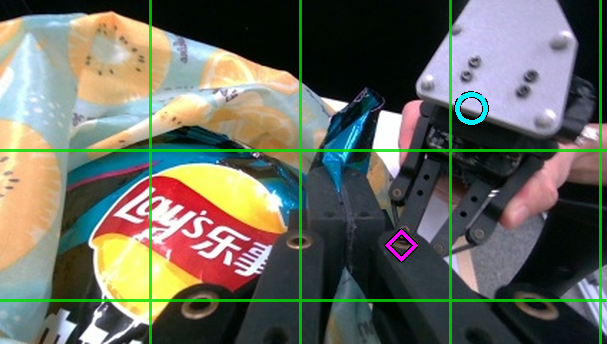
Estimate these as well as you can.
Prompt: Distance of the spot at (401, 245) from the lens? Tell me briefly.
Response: Its depth is about 68 millimetres.

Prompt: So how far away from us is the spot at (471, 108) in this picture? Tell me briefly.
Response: Maybe 121 millimetres.

